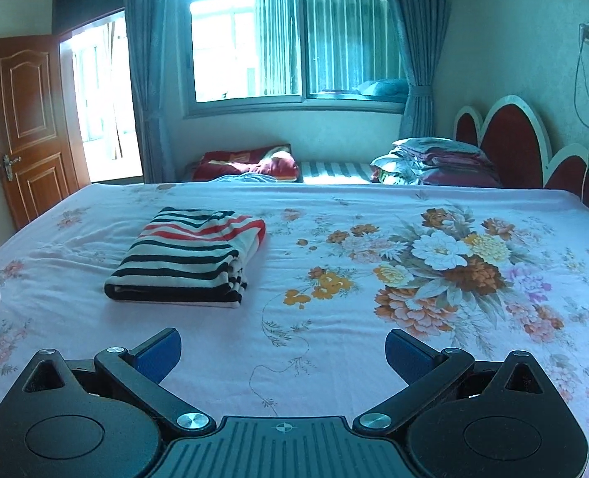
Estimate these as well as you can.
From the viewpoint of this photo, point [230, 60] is 1.99 m away.
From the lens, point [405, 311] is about 0.41 m away.
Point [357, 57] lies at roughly 1.92 m from the camera.
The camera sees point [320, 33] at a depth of 1.85 m.
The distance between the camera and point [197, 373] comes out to 0.32 m.
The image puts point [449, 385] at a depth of 0.07 m.
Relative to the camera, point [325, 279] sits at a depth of 0.49 m.
